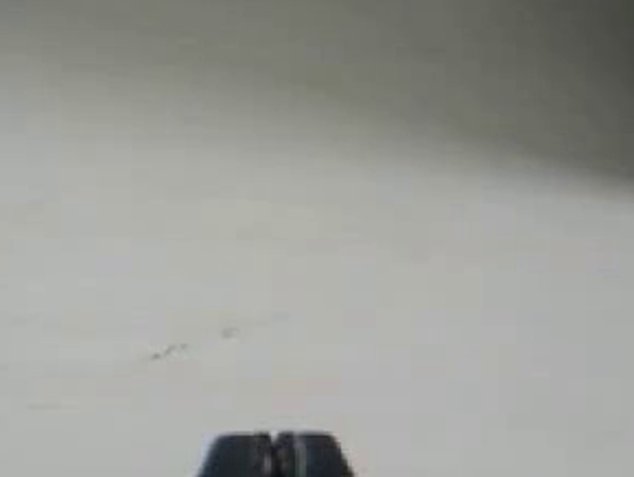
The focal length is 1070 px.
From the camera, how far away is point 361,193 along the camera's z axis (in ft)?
1.538

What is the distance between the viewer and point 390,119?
0.525 meters

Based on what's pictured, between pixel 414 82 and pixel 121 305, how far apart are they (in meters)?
0.233

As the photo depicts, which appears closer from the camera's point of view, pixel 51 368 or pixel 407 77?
pixel 51 368

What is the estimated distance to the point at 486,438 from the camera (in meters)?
0.359

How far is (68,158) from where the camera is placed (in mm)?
464

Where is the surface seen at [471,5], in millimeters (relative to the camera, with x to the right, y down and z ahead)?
(92, -139, 647)

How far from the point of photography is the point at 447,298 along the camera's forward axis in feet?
1.366

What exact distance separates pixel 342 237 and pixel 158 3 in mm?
231

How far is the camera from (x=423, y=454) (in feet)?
1.145

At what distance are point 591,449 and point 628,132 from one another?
22.7 cm

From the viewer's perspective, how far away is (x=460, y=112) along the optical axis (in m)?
0.539

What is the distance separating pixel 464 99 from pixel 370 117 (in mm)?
56

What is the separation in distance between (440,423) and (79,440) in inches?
4.66

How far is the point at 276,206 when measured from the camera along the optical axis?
1.488 feet

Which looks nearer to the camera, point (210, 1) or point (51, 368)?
point (51, 368)

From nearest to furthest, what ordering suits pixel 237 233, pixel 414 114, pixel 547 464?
pixel 547 464 → pixel 237 233 → pixel 414 114

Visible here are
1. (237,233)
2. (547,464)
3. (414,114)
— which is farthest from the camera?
(414,114)

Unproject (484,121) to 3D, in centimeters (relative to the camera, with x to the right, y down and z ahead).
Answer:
(8.2, -5.8, 53.3)

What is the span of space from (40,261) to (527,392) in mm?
186

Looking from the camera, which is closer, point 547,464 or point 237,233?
point 547,464

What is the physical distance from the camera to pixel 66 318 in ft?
1.251

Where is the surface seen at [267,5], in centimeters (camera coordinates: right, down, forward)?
(-2.8, -13.4, 61.6)
